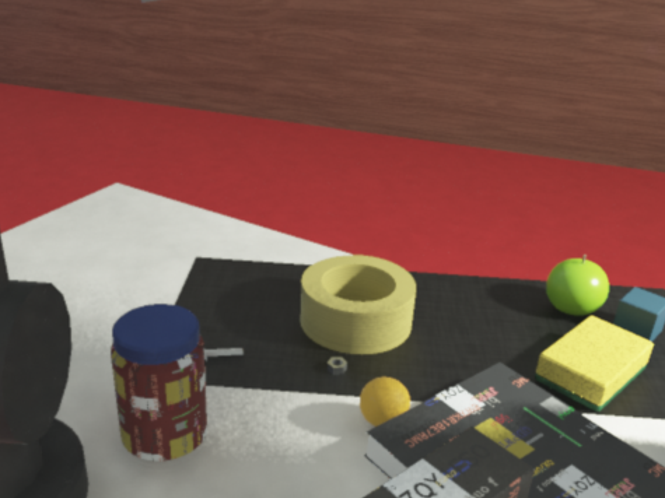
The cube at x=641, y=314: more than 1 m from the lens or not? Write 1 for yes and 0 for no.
0
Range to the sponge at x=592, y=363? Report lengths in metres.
0.66
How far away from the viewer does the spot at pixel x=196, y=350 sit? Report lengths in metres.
0.54
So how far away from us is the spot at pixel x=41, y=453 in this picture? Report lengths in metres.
0.51
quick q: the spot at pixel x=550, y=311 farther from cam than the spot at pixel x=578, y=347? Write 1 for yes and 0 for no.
1
